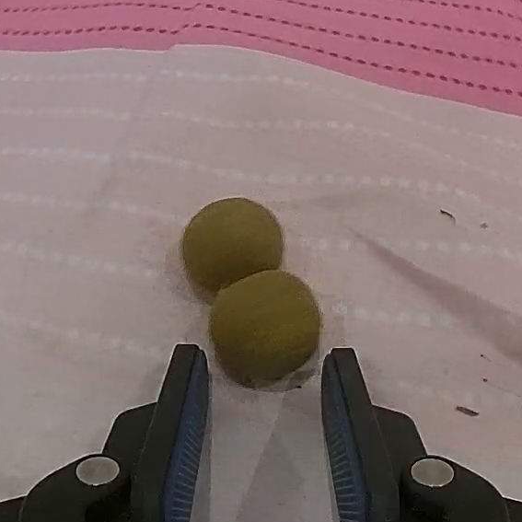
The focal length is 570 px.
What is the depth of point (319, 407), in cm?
12.4
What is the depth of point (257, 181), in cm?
16.8
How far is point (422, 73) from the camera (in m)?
0.208
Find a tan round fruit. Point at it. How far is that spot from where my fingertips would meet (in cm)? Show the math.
Where the fingertips would meet: pixel (265, 373), depth: about 12.9 cm
Tan round fruit: pixel (266, 318), depth: about 11.9 cm
Forward = object depth - fingertip depth = 11.9 - 12.9 = -1.0 cm
Right of the fingertips: about 0.0 cm
Down from the fingertips: about -1.5 cm
Straight-line distance = sqrt(forward^2 + right^2 + down^2) = sqrt((-1.0)^2 + 0.0^2 + (-1.5)^2) = 1.8 cm
